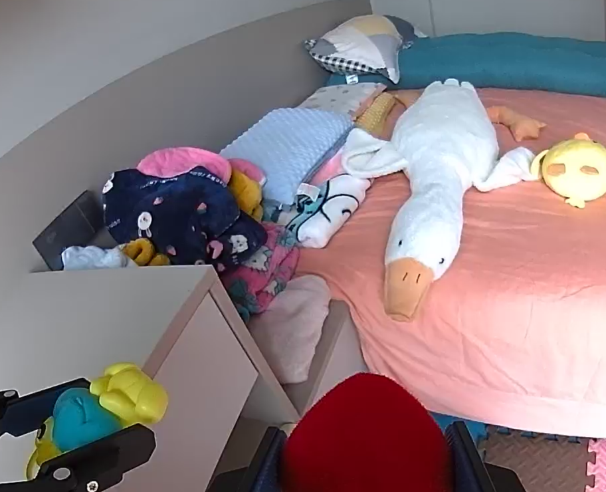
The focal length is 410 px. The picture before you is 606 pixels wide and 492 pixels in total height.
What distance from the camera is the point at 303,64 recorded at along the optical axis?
1660 mm

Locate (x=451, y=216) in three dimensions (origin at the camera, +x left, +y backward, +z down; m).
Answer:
(-0.271, -0.729, -0.062)

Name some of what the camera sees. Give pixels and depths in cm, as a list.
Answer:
- soft red plush heart (366, 452): 9.6 cm

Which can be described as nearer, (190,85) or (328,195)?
(328,195)

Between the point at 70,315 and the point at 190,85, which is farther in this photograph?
the point at 190,85

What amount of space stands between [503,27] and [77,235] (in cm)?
268.5

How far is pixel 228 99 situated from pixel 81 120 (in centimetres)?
54.5

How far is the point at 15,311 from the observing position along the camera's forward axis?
56.4 cm

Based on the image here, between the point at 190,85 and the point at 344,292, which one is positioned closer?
the point at 344,292

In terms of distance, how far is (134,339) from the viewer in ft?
1.260

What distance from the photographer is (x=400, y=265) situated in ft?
2.313

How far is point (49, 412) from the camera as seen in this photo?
0.549 feet

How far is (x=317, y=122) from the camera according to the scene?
1.110 m

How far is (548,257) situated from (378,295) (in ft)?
1.119

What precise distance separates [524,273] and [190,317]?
58.1 centimetres

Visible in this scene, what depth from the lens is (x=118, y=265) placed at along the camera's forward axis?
0.609 meters

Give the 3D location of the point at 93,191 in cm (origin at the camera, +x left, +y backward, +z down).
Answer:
(45.9, -81.5, -13.8)

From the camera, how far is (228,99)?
1.233 m
